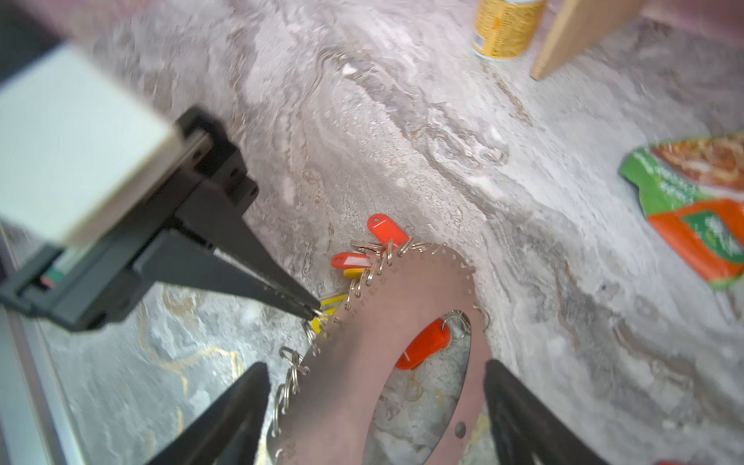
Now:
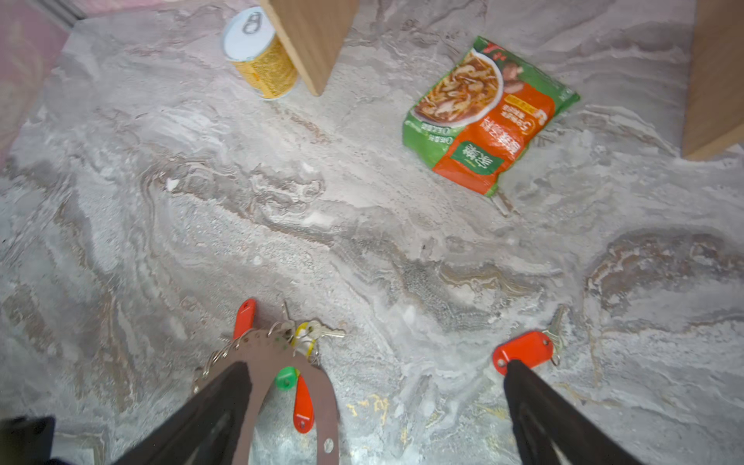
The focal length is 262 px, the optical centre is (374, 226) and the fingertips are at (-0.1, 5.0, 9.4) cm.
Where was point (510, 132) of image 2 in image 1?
out of view
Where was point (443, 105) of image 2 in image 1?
[695, 163]
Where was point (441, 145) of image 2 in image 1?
[672, 199]
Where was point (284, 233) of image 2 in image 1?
[442, 175]
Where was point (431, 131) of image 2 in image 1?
[668, 179]
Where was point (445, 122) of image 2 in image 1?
[692, 179]
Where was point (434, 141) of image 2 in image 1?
[665, 190]
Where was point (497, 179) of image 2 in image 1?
[740, 275]
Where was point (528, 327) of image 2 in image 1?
out of view
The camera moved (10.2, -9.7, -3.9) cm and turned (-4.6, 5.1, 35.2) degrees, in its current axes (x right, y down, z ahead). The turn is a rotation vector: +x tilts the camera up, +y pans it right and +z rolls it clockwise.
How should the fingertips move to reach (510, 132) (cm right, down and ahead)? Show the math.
Same point in image 1: out of view, so can't triangulate
Depth by eye ≈ 25.5 cm
Right of the camera ≈ 13.2 cm
Down from the camera ≈ -8.5 cm
Offset = (right, down, depth) - fingertips = (13.2, -8.5, 25.5) - (-0.1, 5.0, 9.4) = (13.3, -13.5, 16.1) cm
Would closing now pinch that exact spot? no
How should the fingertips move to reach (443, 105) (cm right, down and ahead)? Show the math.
Same point in image 1: (695, 163)
Lens distortion: small
With the camera's turn undone = (695, 163) rotated by (4.6, -5.1, -35.2) degrees = (563, -14)
Disparity in x = 563 - 443 = 120 px
Pixels from centre = 563 - 374 = 189 px
Depth = (focal length · move right - pixels from centre · move ahead) / disparity = (262 · 10.2 - 189 · (-3.9)) / 120 = (2672.4 - (-737.1)) / 120 = 3409.5 / 120 = 28.4 cm
Right of the camera ≈ 7.5 cm
Down from the camera ≈ -12.2 cm
Offset = (right, down, depth) - fingertips = (7.5, -12.2, 28.4) - (-0.1, 5.0, 9.4) = (7.6, -17.2, 19.0) cm
Would closing now pinch that exact spot? no
